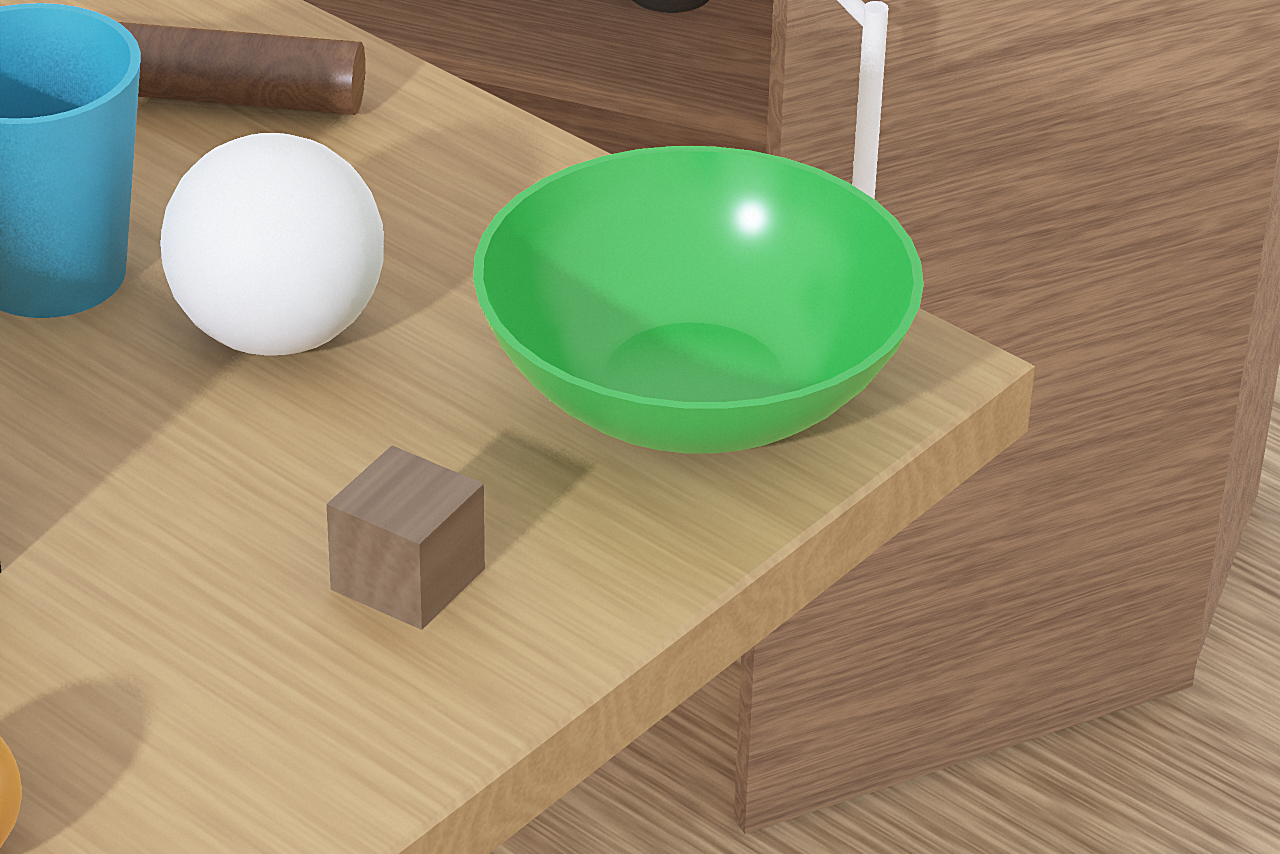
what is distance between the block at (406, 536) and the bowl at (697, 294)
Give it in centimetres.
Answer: Approx. 17.3 centimeters.
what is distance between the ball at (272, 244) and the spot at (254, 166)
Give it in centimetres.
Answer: Approx. 2.6 centimeters.
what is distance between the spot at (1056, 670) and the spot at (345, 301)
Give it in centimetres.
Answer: Approx. 96.6 centimeters.
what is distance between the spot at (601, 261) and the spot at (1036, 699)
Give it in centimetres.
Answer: Approx. 91.4 centimeters.
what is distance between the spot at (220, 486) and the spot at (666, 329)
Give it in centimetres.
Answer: Approx. 15.2 centimeters.
